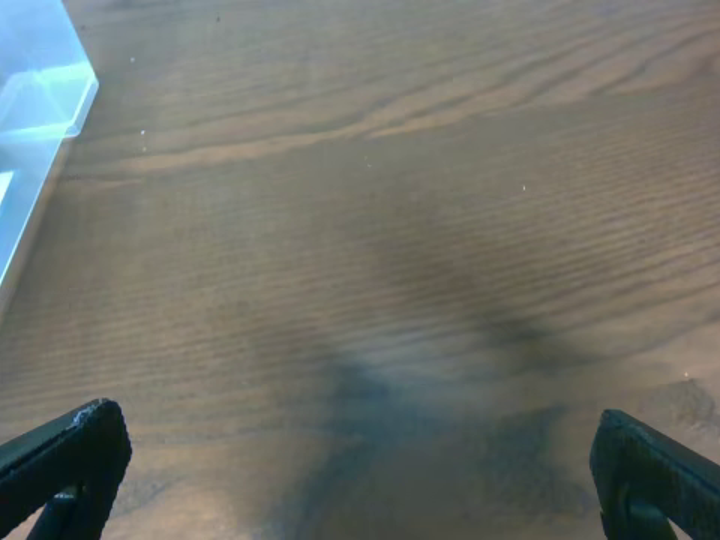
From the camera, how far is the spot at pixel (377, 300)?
~23.2 cm
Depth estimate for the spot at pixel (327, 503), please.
~18.3 cm
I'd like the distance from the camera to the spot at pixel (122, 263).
~26.0 cm
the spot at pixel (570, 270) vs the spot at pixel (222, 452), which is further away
The spot at pixel (570, 270)
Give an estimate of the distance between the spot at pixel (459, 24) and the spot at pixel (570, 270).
~22.6 cm
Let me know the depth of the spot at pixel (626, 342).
~20.8 cm
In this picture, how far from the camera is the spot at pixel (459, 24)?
~36.1 cm
